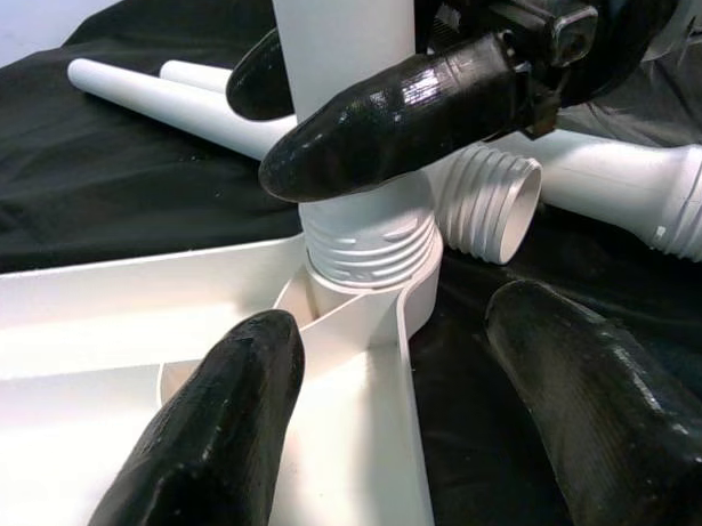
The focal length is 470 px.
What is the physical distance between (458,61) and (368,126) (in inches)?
1.05

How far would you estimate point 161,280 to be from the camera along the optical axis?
0.720ft

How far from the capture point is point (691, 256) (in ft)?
0.69

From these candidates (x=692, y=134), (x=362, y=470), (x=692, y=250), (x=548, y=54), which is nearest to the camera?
(x=548, y=54)

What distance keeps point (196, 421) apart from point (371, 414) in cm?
12.1

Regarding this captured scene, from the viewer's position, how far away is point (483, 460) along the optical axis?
0.17 m

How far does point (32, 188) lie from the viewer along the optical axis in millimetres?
336

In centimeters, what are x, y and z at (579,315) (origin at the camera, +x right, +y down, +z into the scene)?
(3.9, 0.9, 7.8)

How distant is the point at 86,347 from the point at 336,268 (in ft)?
0.45

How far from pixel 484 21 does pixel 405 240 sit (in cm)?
7.5

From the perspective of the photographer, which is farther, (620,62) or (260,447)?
(620,62)

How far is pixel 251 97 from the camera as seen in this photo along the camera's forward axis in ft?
0.58

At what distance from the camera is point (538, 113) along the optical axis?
0.12 metres

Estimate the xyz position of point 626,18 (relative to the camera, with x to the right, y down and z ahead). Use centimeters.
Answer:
(7.1, -6.3, 11.7)

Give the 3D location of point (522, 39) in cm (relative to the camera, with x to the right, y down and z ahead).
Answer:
(4.1, -5.4, 11.1)

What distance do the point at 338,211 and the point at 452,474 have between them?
0.343ft

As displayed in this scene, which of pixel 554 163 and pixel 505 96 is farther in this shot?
pixel 554 163

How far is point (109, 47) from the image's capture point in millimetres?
509

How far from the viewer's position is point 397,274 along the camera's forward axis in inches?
6.89

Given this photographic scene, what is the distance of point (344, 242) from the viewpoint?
0.17 m

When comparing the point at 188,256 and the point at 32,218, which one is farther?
the point at 32,218

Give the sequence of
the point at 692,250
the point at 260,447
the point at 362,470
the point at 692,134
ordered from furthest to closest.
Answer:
the point at 692,134, the point at 692,250, the point at 362,470, the point at 260,447

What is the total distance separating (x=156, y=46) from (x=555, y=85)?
0.50 meters
